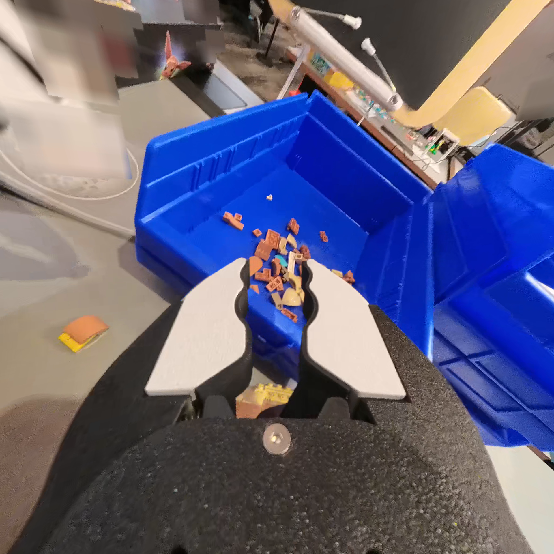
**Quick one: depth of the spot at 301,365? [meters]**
0.076

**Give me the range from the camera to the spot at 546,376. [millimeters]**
188

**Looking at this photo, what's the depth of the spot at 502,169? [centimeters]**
24.6

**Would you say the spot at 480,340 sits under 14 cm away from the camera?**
no

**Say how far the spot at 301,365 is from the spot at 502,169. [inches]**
12.6

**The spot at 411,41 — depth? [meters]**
0.330

